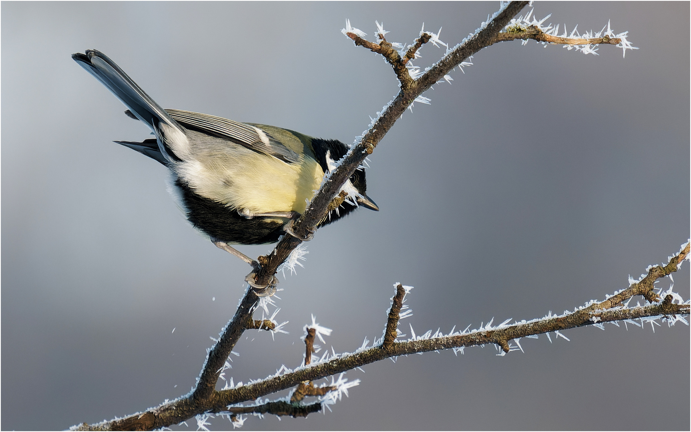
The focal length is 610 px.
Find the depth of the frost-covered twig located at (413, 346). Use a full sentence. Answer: The distance between the lens and the frost-covered twig located at (413, 346) is 21 cm.
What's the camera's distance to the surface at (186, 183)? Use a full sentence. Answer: The z-distance from the camera to the surface at (186, 183) is 28 cm.
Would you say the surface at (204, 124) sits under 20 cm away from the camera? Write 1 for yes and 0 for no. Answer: 0
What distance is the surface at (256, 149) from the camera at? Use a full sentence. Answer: The z-distance from the camera to the surface at (256, 149) is 29 cm.
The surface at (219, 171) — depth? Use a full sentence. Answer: The camera depth at the surface at (219, 171) is 28 cm.
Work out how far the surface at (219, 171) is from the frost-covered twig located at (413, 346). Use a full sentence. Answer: The 3D distance between the surface at (219, 171) and the frost-covered twig located at (413, 346) comes to 13 cm.
